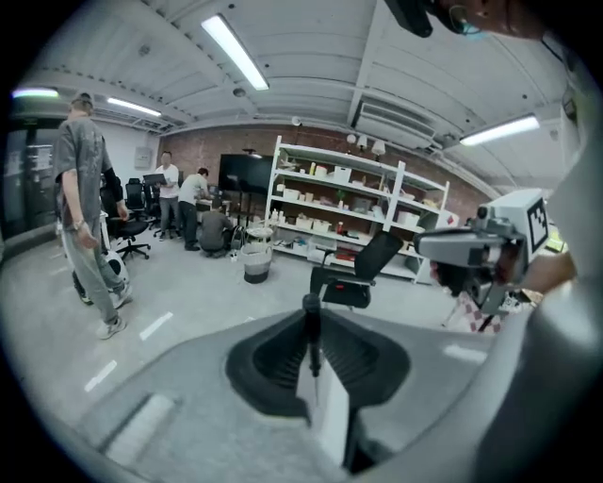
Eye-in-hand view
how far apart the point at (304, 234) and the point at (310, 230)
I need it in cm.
59.5 cm
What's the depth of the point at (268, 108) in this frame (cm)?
225.0 cm
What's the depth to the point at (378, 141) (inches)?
72.8 in
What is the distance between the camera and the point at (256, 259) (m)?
1.548 m
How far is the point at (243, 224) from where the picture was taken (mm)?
2796 mm
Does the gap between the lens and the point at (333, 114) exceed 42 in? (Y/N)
Y
